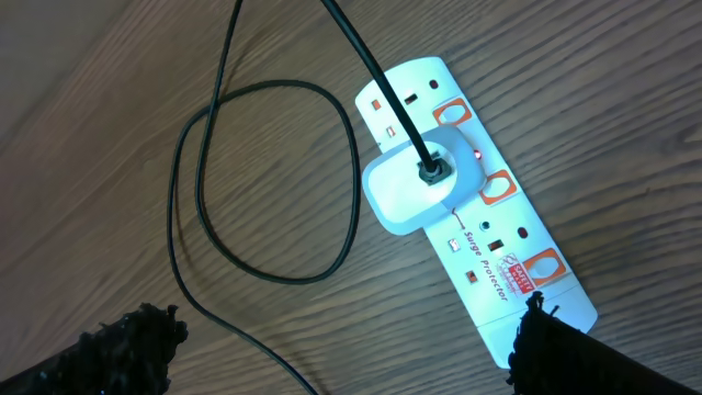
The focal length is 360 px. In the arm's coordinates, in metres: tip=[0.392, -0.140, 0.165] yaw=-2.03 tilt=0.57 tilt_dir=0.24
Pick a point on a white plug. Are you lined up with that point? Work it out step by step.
White plug: pixel (411, 188)
Going straight down, the gripper lands at: (435, 249)
Error right in the image ≈ -0.008 m
Error up in the image ≈ 0.039 m
Image right, in the arm's axes = (cos(yaw), sin(yaw)) = (cos(-2.03), sin(-2.03)) = (-0.443, -0.896)
Image up, in the arm's axes = (-sin(yaw), cos(yaw)) = (0.896, -0.443)
Move = error right × image right + error up × image up = -0.008 × (-0.443, -0.896) + 0.039 × (0.896, -0.443) = (0.038, -0.010) m
Target = tip + move = (0.392, -0.140) + (0.038, -0.010) = (0.430, -0.150) m
Distance to move = √(0.038² + (-0.010)²) = 0.039 m
Lined up (within 0.02 m)? 0.039 ≥ 0.02, so no
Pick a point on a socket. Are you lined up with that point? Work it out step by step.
Socket: pixel (490, 261)
Going straight down, the gripper lands at: (435, 249)
Error right in the image ≈ 0.034 m
Error up in the image ≈ -0.006 m
Image right, in the arm's axes = (cos(yaw), sin(yaw)) = (cos(-2.03), sin(-2.03)) = (-0.443, -0.896)
Image up, in the arm's axes = (-sin(yaw), cos(yaw)) = (0.896, -0.443)
Move = error right × image right + error up × image up = 0.034 × (-0.443, -0.896) + (-0.006) × (0.896, -0.443) = (-0.020, -0.028) m
Target = tip + move = (0.392, -0.140) + (-0.020, -0.028) = (0.372, -0.168) m
Distance to move = √((-0.020)² + (-0.028)²) = 0.034 m
Lined up (within 0.02 m)? 0.034 ≥ 0.02, so no
